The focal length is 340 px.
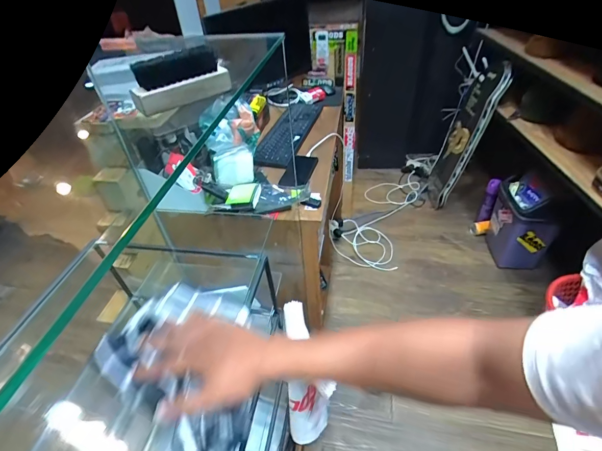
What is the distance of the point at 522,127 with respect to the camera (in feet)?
4.680

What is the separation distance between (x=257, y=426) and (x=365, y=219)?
1.248 m

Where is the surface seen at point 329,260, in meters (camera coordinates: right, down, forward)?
(0.143, 0.178, 1.687)

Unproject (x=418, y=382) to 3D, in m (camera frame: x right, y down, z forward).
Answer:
(0.123, 0.164, 0.351)

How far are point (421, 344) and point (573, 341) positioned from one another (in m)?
0.135

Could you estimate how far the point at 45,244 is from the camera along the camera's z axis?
1900mm

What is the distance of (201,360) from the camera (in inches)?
16.65

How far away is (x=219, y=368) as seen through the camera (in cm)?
40.9

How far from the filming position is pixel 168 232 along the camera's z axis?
0.916 metres

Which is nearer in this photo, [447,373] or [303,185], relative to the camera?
[447,373]

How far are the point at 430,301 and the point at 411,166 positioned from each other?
1.143 metres

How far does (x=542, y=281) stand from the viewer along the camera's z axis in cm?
154.9

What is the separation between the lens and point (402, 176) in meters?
2.292

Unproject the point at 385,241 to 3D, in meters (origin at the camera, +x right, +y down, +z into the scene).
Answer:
(0.463, 0.085, 1.826)

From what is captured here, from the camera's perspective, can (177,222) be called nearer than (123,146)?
No

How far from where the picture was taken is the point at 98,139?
759mm

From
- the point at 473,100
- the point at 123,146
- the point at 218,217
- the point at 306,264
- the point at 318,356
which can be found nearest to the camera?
the point at 318,356

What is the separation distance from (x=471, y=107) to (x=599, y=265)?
0.883m

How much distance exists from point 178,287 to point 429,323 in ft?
1.178

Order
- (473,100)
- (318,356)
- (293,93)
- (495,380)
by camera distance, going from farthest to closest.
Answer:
(473,100) → (293,93) → (318,356) → (495,380)

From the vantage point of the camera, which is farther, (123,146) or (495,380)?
(123,146)

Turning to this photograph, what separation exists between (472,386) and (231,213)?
2.135 feet

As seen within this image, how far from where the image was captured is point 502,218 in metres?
1.545
